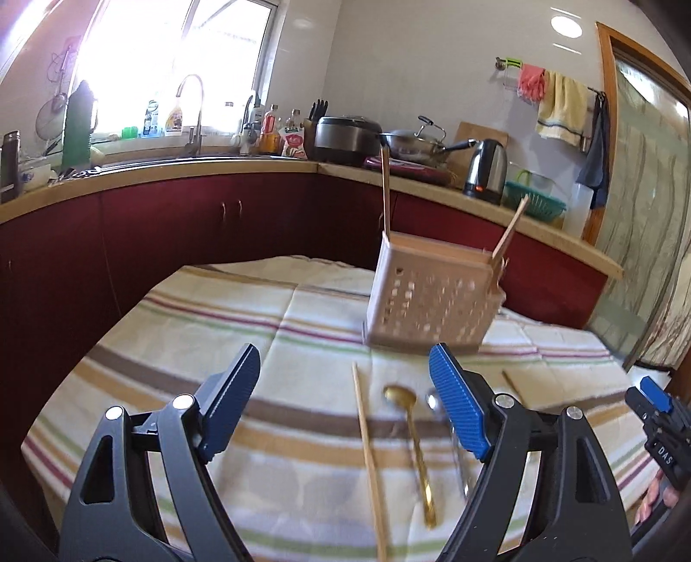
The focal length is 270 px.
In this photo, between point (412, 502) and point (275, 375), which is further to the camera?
point (275, 375)

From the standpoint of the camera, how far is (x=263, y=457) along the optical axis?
19.0 cm

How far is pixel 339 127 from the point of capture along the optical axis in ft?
3.34

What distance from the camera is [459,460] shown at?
0.672 ft

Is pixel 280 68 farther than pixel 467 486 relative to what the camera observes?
Yes

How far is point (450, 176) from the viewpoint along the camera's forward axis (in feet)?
3.42

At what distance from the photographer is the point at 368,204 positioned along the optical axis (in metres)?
0.91

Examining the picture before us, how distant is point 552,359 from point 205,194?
3.018 feet

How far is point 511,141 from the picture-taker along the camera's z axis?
968 mm

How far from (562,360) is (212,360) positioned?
0.59 metres

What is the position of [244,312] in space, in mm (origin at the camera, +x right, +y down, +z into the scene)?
(-151, 50, 374)

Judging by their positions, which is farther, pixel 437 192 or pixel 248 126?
pixel 248 126

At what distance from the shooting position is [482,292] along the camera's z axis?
310 millimetres

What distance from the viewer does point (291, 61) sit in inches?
47.11

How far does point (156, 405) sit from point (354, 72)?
1.85 m

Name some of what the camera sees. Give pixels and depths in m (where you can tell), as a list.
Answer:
- loose chopstick (369, 454): 0.210 m
- beige perforated utensil basket (432, 298): 0.315 m
- gold spoon (415, 450): 0.218 m
- silver spoon (434, 400)
- striped tablecloth (216, 329): 0.328 m

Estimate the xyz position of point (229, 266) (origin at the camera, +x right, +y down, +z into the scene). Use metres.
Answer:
(-0.244, -0.027, 0.524)

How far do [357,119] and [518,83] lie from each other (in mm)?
787
